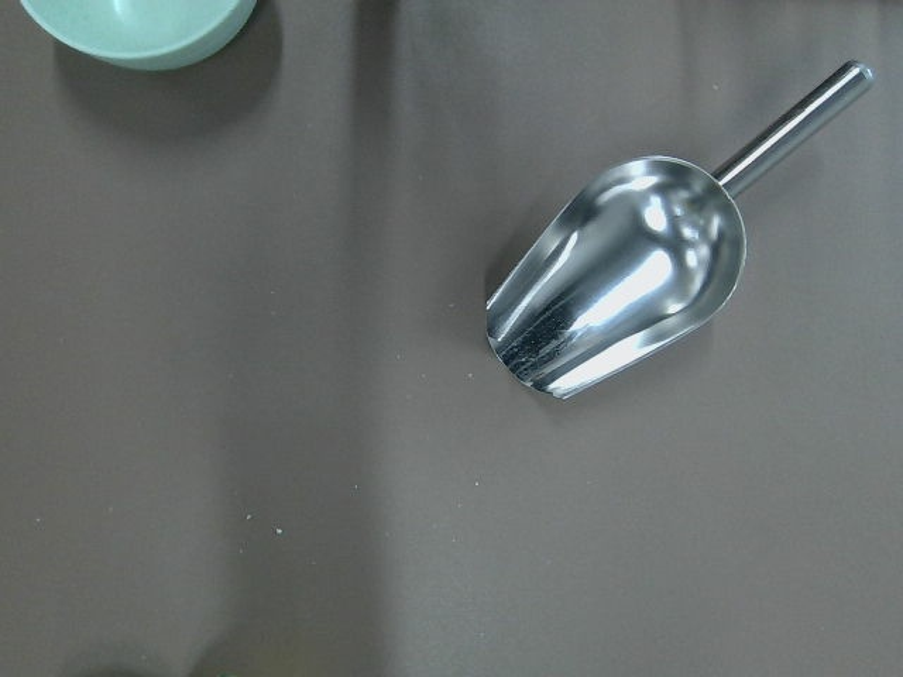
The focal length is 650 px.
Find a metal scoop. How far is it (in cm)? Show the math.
Location: (638, 261)
Endpoints: (651, 156), (730, 294)
Size in pixels = sqrt((730 - 651)**2 + (294 - 156)**2) = 159 px
Real size ~ 8.5 cm
Depth = focal length * real size / size in pixels = 650 * 8.5 / 159 = 34.7 cm
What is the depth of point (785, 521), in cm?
38.2
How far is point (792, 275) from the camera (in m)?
0.386
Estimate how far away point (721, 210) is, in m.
0.347
